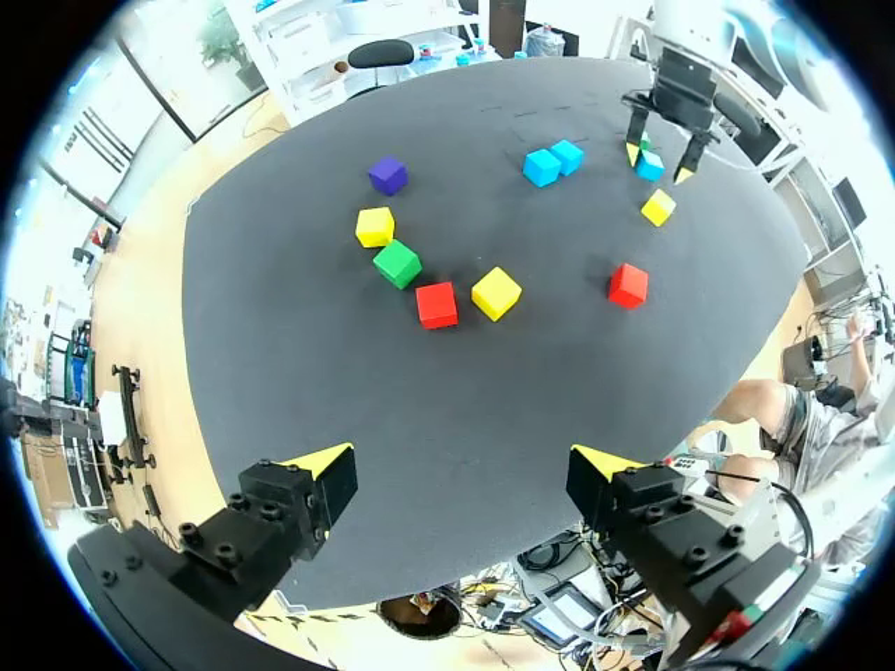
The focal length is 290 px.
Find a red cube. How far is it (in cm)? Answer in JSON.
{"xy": [437, 304], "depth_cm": 24.0}
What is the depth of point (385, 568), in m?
0.22
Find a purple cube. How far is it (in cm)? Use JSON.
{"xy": [389, 174], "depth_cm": 27.6}
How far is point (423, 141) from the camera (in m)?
0.32
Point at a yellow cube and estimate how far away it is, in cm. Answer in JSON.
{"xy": [495, 292], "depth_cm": 24.0}
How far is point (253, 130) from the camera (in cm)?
144.5
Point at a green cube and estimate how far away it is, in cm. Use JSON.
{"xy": [396, 262], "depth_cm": 25.0}
